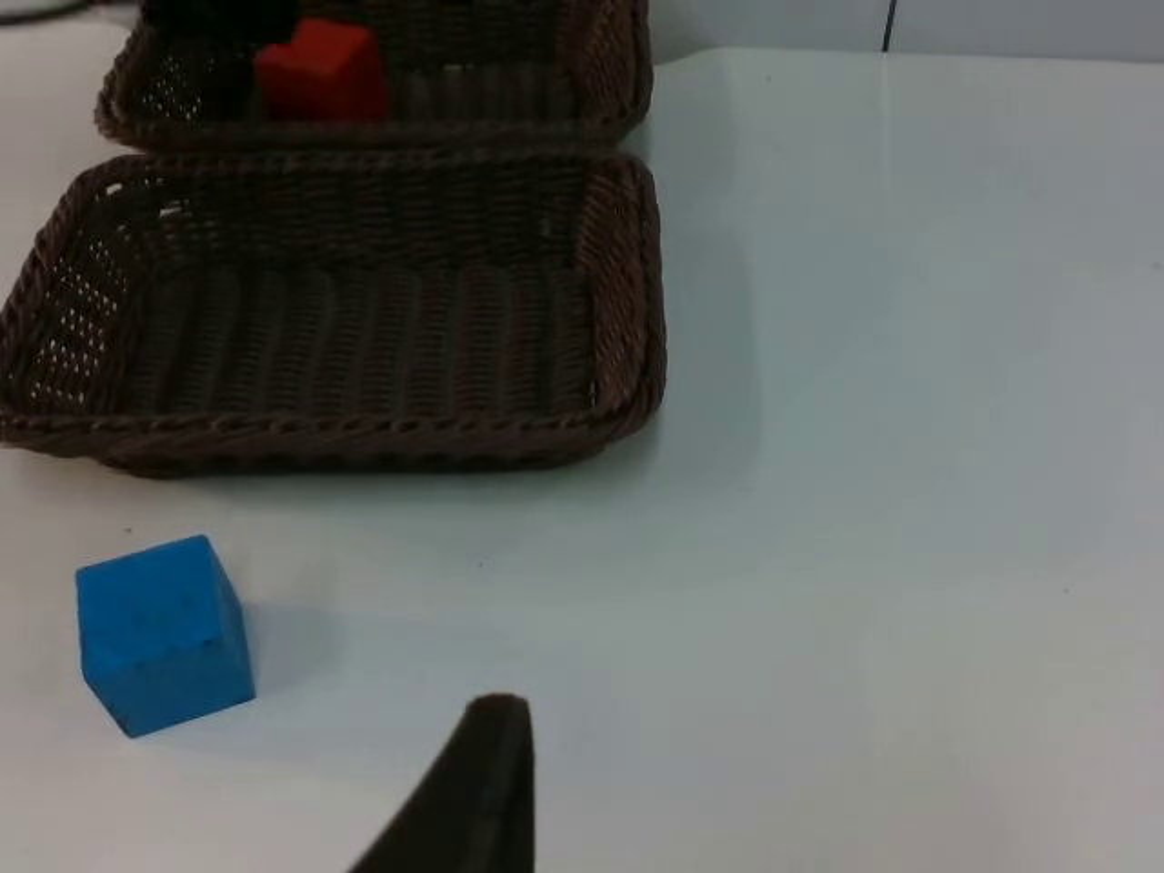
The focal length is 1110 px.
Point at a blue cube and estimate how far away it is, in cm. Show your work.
Position in the image: (164, 635)
Edges: (137, 553), (186, 721)
Span in the image = √((186 - 137)² + (721 - 553)²) = 175 px
True span ≈ 6.8 cm
Distance from the camera = focal length · true span / span in the image = 1110 · 6.8 / 175 = 43.1 cm
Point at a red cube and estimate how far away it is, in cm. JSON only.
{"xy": [322, 71], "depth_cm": 60.9}
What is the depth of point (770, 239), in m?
0.612
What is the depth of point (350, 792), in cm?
41.5
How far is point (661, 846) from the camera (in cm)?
39.7
